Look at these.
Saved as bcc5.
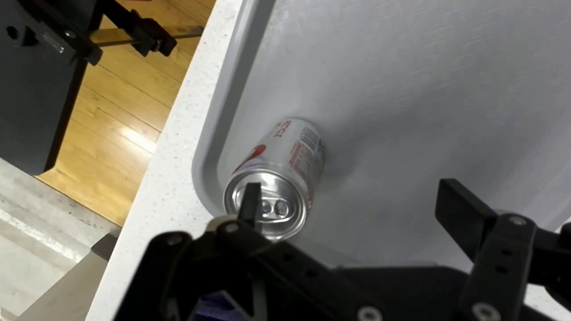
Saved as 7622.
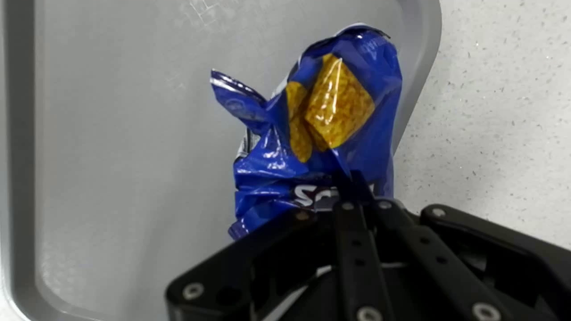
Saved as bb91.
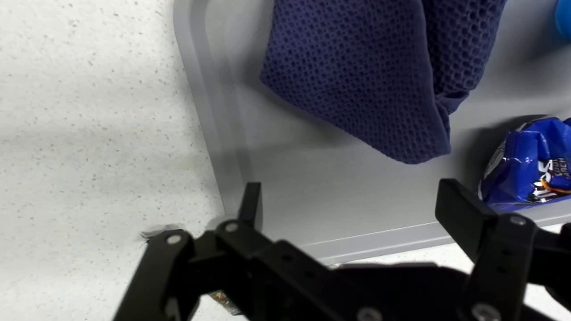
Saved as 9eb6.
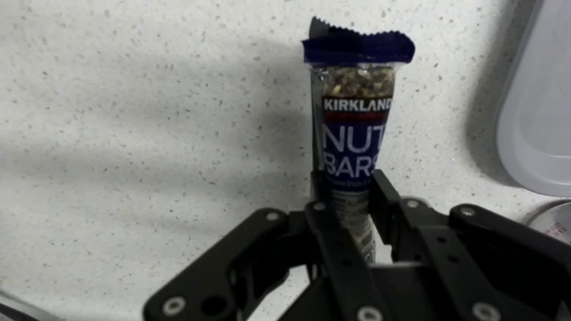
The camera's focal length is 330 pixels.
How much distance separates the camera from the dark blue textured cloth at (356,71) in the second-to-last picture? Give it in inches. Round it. 9
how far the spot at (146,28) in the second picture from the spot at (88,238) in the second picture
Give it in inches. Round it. 8
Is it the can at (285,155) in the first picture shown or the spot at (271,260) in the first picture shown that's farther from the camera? can at (285,155) in the first picture shown
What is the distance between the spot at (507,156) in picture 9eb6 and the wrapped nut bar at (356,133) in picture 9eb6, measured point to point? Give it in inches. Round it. 4
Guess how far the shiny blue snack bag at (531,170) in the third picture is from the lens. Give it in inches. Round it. 11
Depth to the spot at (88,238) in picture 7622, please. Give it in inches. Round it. 12
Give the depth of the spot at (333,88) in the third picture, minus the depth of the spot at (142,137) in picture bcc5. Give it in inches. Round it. -45
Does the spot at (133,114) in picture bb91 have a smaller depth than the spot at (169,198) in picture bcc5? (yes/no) yes
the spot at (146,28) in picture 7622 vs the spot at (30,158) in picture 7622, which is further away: spot at (30,158) in picture 7622
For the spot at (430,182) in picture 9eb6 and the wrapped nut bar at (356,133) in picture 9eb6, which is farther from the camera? spot at (430,182) in picture 9eb6
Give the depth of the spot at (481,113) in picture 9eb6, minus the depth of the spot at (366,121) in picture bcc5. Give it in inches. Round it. -3
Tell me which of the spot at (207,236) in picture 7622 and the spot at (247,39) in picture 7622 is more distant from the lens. spot at (207,236) in picture 7622
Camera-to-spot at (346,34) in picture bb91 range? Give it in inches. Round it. 8
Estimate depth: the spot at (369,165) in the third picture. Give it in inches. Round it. 13
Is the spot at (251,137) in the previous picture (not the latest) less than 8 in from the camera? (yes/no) no
